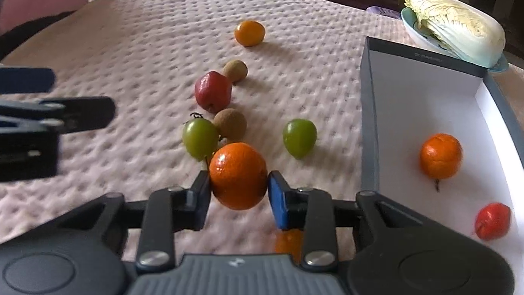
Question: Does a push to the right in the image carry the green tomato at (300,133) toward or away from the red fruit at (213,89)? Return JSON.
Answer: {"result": "away from"}

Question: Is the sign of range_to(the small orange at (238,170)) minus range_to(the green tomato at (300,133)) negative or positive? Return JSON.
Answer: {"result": "negative"}

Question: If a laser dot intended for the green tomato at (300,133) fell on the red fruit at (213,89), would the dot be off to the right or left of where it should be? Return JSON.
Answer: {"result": "left"}

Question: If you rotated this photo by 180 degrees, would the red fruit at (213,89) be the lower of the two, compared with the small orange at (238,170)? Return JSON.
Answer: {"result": "yes"}

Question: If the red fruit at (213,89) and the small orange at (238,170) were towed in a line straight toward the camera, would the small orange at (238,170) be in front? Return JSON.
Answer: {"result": "yes"}

